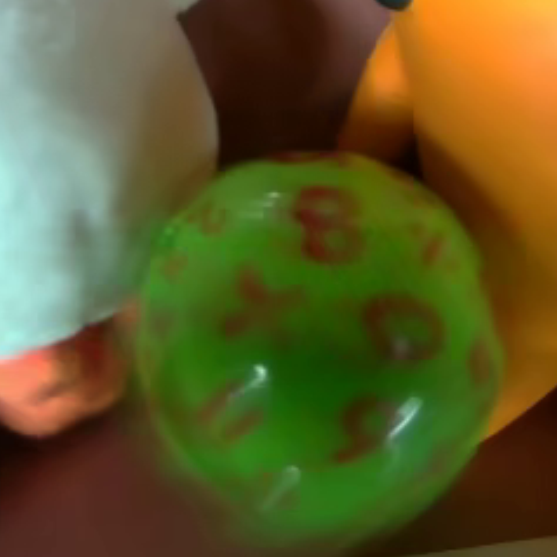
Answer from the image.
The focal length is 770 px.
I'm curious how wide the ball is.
Best guess: 0.057 m.
